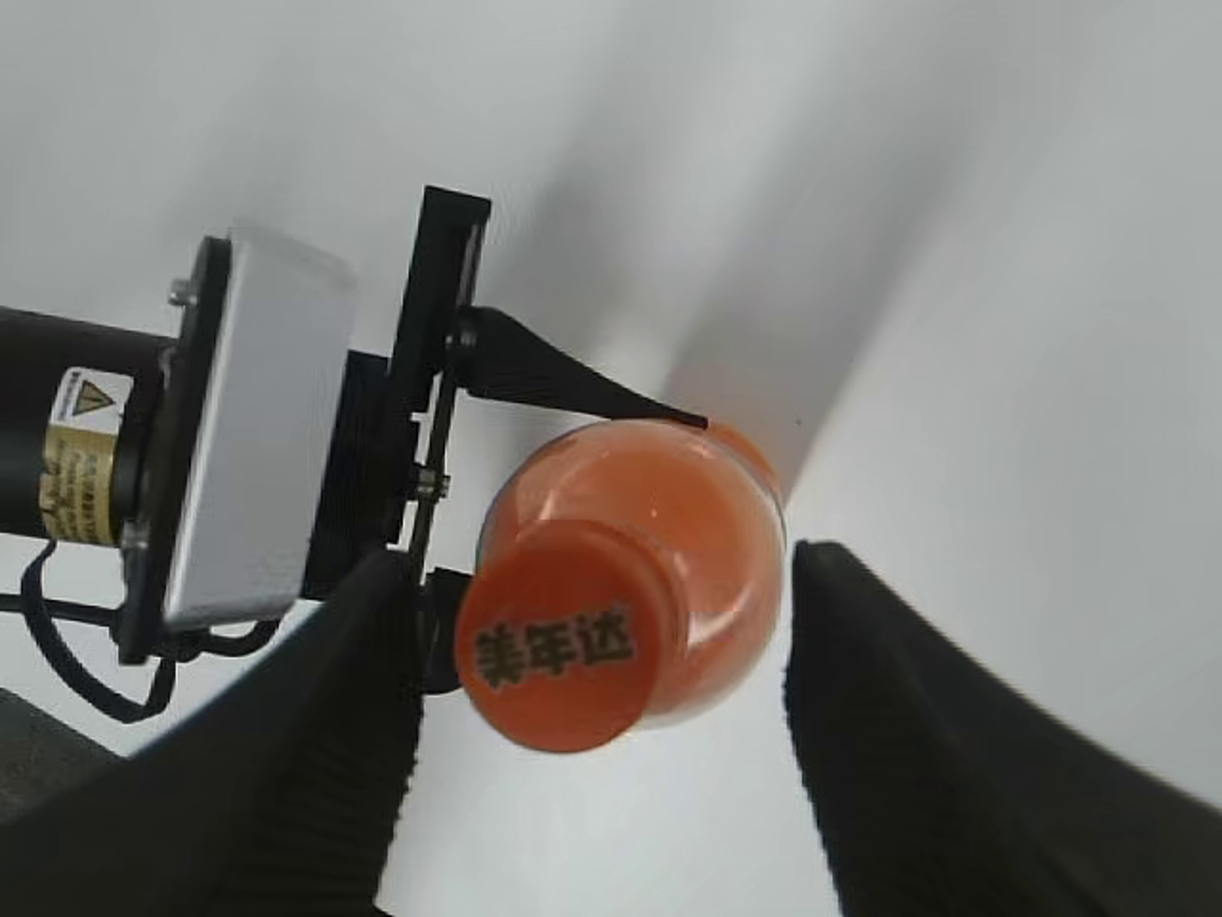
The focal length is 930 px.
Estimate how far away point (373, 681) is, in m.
0.10
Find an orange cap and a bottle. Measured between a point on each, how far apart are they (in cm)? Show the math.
Orange cap: at (566, 631), depth ≈ 12.3 cm
Bottle: at (621, 602), depth ≈ 12.3 cm
Difference in the image plane ≈ 0.8 cm
Depth difference = 12.3 − 12.3 = 0.0 cm
Distance = √(difference in the image plane² + depth difference²) = √(0.8² + 0.0²) = 0.8 cm
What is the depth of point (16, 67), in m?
0.41
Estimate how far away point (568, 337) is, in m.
0.37
